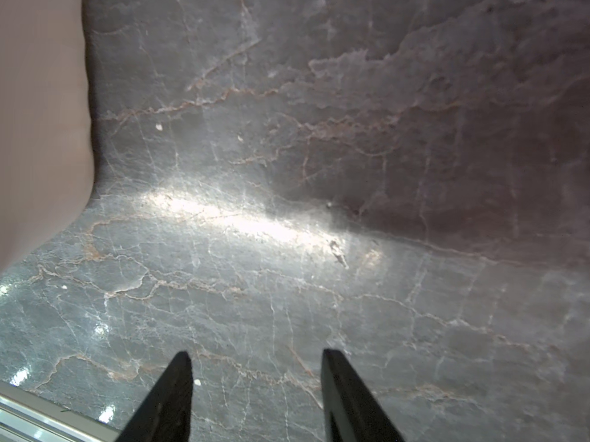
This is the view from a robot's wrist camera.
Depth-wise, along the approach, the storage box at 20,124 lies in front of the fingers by 1.4 inches.
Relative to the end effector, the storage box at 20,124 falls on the left.
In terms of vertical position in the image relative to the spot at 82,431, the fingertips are further up.
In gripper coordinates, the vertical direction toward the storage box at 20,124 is up.
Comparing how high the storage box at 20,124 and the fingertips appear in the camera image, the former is higher.
